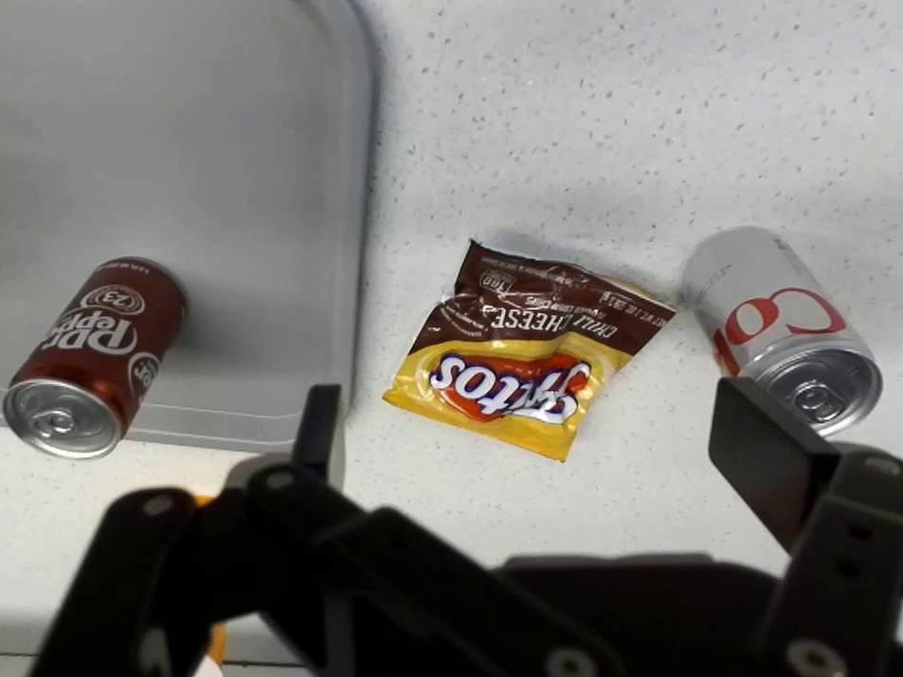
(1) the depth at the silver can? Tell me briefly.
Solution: Somewhere near 293 mm.
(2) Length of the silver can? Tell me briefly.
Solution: Probably 114 mm.
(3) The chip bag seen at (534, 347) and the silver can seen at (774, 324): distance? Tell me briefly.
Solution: Looks like 120 mm.
